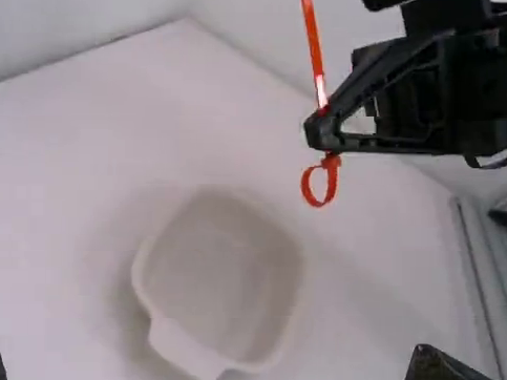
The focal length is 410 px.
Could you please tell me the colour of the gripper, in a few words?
It is black.

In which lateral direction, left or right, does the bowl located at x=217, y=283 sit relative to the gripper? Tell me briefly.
My answer: right.

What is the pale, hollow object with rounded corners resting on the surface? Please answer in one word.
Bowl

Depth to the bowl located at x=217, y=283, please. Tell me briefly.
The bowl located at x=217, y=283 sits about 39.3 cm away.

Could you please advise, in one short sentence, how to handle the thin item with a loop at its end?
Grip it gently but firmly by its straight part so that the loop isn't bent.

